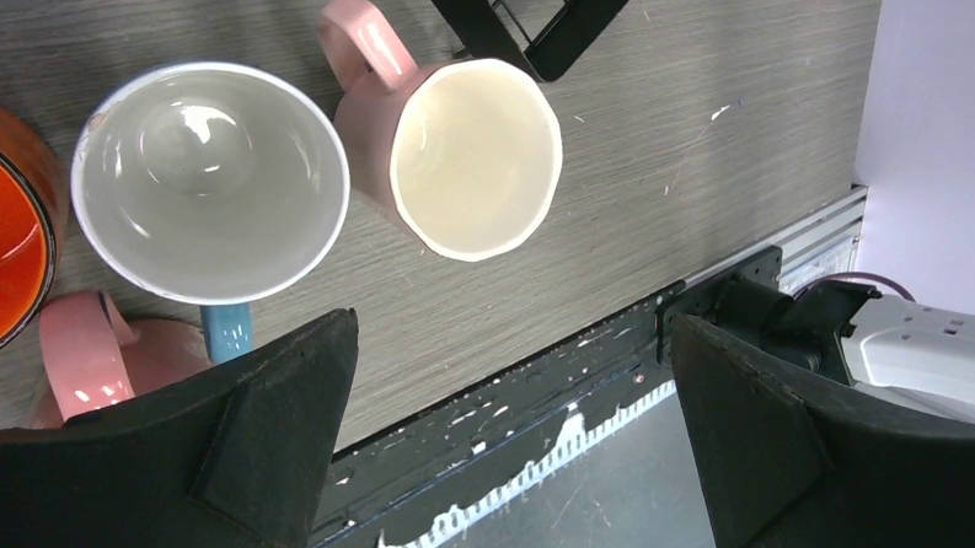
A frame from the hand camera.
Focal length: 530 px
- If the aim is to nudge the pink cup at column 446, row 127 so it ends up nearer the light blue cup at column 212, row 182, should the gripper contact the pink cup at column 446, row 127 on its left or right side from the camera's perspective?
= right
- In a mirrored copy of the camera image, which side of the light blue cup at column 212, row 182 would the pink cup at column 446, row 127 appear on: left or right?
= left
